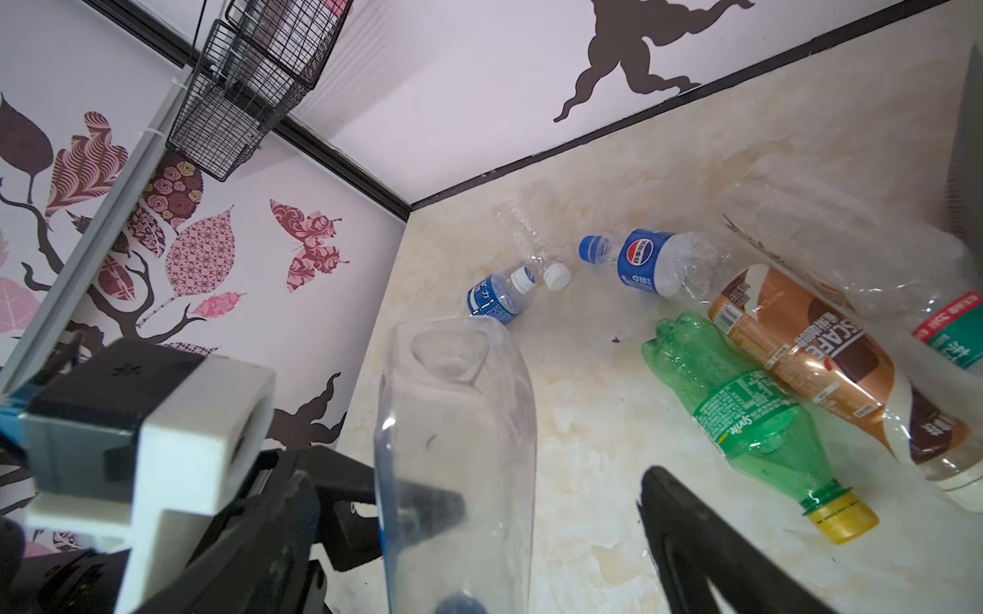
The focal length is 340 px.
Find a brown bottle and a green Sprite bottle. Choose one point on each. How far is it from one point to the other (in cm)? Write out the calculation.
Brown bottle: pixel (813, 361), depth ≈ 22.8 cm
Green Sprite bottle: pixel (744, 404), depth ≈ 23.9 cm
Difference in the image plane ≈ 4.8 cm
Depth difference = 23.9 - 22.8 = 1.1 cm
Distance = sqrt(difference in the image plane^2 + depth difference^2) = sqrt(4.8^2 + 1.1^2) = 4.9 cm
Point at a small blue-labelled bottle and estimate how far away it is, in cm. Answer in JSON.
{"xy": [494, 299], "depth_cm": 45.1}
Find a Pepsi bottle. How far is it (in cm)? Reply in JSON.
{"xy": [647, 264], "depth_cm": 33.0}
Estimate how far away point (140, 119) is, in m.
0.55
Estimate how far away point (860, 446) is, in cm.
23.7
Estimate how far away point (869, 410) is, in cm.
21.4
